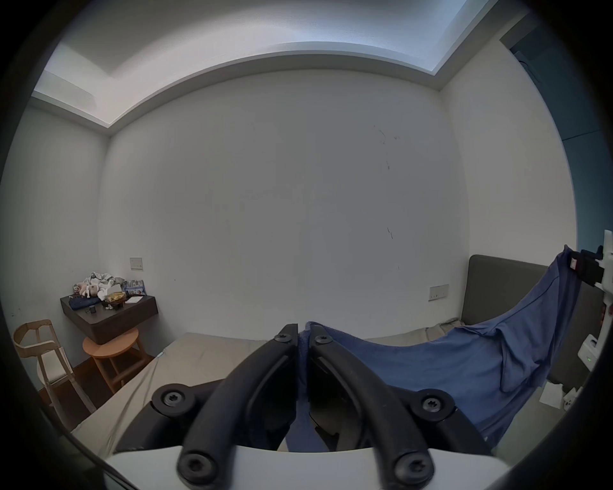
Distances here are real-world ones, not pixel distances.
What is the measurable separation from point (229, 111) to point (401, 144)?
113.8cm

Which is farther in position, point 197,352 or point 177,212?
point 177,212

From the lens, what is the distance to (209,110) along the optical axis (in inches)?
36.11

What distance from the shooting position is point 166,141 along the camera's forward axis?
93.2 cm

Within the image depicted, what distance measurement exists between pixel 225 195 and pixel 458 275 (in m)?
1.607

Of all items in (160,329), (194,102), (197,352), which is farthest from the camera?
(160,329)

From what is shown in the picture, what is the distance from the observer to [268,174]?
0.947m

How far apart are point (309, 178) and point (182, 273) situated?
98.7cm

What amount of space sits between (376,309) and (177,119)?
1930mm

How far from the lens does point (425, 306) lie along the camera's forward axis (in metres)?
0.986

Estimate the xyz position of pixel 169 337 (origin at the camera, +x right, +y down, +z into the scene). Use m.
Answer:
(-1.067, 0.713, 1.034)

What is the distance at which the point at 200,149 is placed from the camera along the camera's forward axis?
3.076 feet

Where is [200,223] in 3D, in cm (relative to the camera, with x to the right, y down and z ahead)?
(-64.2, -13.7, 96.9)

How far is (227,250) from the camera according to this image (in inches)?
38.46

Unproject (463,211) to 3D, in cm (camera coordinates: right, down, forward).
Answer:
(108.8, -23.9, 94.2)

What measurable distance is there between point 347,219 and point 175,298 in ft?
4.049

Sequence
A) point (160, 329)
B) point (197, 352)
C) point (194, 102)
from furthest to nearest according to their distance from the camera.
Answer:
point (160, 329) > point (194, 102) > point (197, 352)

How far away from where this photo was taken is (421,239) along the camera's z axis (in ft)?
3.150

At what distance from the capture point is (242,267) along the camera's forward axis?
982 mm

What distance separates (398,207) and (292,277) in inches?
28.43

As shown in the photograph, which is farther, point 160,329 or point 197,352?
point 160,329

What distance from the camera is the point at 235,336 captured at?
1.013m
